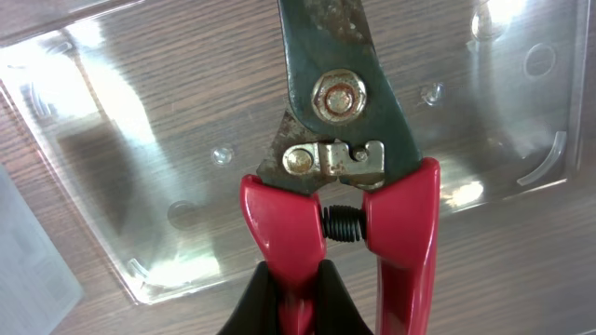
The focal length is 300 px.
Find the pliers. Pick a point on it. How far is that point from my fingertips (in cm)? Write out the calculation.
Where the fingertips would meet: at (295, 275), depth ≈ 9.5 cm
Pliers: at (345, 140), depth ≈ 7.6 cm
Forward = object depth - fingertip depth = 7.6 - 9.5 = -1.9 cm
Right of the fingertips ≈ 1.3 cm
Down from the fingertips ≈ -4.1 cm
Distance = √(forward² + right² + down²) = √((-1.9)² + 1.3² + (-4.1)²) = 4.7 cm
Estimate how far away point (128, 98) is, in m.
0.151
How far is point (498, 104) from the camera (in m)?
0.169
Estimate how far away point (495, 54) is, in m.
0.159
